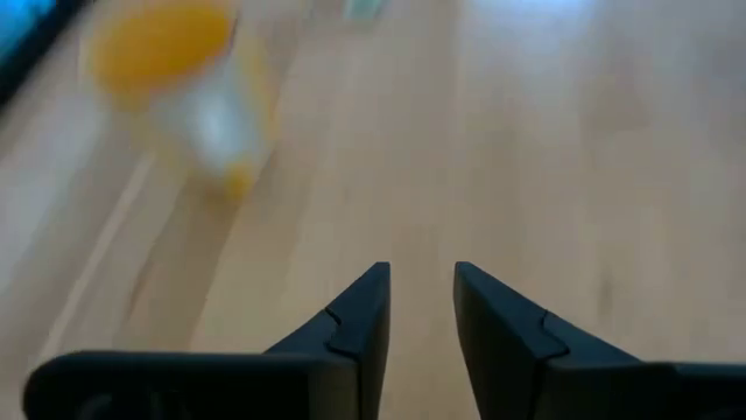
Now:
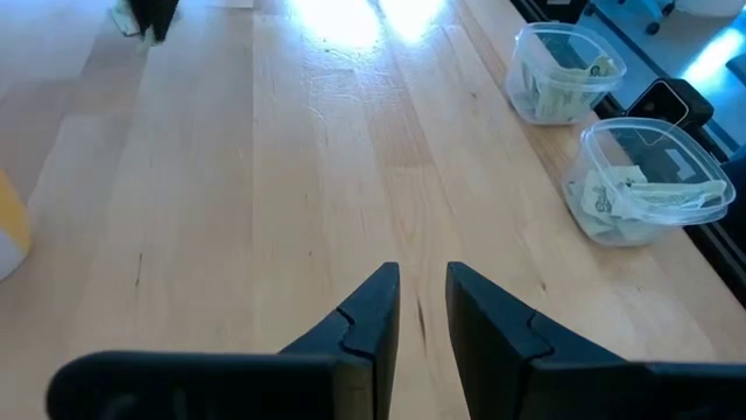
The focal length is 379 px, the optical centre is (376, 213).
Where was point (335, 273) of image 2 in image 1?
[516, 237]
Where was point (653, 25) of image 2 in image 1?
out of view
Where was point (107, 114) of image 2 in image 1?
[326, 60]
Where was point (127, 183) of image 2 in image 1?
[340, 123]
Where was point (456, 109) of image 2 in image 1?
[680, 80]
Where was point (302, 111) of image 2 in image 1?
[499, 70]
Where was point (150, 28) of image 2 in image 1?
out of view
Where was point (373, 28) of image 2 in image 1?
out of view
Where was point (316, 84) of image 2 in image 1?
[517, 42]
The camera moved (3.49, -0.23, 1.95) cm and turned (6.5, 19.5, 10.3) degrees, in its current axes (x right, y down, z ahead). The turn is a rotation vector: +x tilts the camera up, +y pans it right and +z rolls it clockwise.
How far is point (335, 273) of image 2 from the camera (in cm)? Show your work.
Match in image 1: (516, 237)
Lens distortion: small
Corrected for the turn = (516, 237) rotated by (-6.5, -19.5, -10.3) degrees = (388, 265)
Shift in x = 388 − 335 = 53 px
Pixels from centre = 388 − 376 = 12 px
Depth = (focal length × move right − pixels from centre × move ahead) ÷ shift = (379 × 3.49 − 12 × 1.95) ÷ 53 = (1322.71 − 23.4) ÷ 53 = 1299.31 ÷ 53 = 24.5 cm
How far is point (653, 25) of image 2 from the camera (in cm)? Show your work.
Match in image 1: out of view, so can't triangulate
Depth by eye ≈ 217.2 cm
